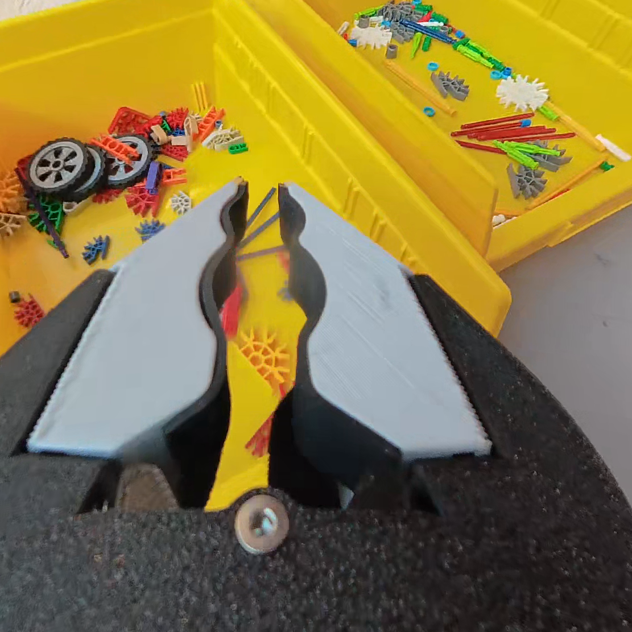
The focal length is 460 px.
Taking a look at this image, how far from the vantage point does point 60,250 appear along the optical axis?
27.3cm

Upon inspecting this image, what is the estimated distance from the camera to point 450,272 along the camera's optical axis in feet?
0.651

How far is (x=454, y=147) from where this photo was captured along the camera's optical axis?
8.31 inches

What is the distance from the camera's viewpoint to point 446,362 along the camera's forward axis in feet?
0.270

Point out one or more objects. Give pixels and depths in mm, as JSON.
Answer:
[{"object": "yellow bin", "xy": [55, 53], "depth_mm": 253}]

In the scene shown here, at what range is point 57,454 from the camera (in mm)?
64

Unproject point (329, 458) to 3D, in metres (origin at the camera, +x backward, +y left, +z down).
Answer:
(-0.081, -0.001, 0.022)

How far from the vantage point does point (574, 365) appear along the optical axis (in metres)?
0.283

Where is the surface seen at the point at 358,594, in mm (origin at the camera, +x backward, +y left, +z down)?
(-53, -4, 27)

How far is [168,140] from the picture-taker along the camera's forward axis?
31.4 centimetres

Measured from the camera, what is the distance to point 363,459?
2.91 inches
